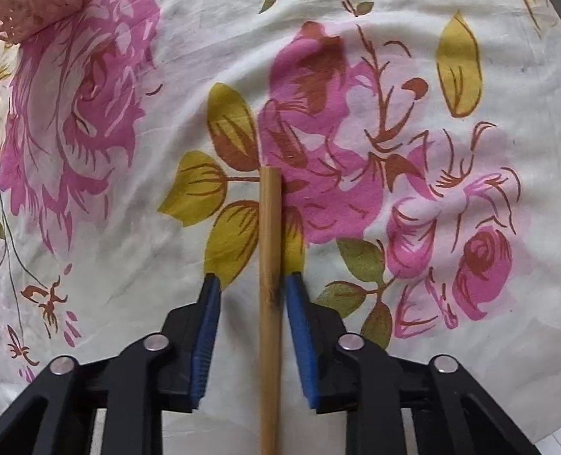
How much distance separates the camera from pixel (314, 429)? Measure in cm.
around 13.4 cm
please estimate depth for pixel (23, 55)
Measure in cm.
around 13.1 cm
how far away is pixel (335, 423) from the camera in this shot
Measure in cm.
around 13.2 cm
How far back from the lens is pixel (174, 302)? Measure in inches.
around 5.3 in
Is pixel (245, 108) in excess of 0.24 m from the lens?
no
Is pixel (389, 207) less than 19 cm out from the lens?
yes
